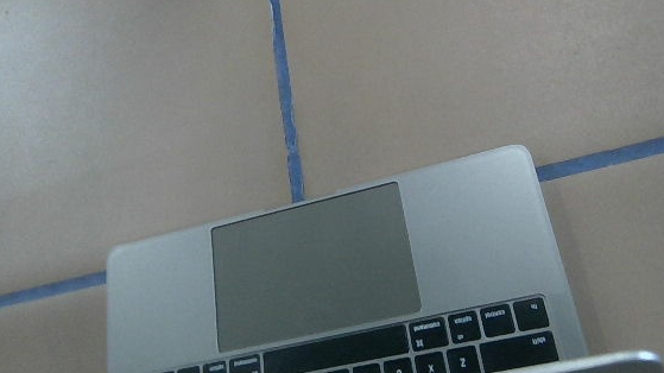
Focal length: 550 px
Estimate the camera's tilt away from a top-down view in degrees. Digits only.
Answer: 28
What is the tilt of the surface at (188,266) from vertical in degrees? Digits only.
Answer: 90
